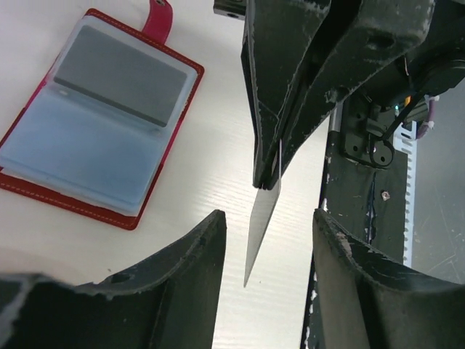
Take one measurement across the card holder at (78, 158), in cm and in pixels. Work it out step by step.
True size ≈ 15.5 cm
Edge pixels: (56, 205), (133, 29)
Apparent size = √((133 − 56)² + (205 − 29)²) = 192 px
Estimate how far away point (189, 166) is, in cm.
27.0
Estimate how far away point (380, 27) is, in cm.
8.3
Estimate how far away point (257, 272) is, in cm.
27.8
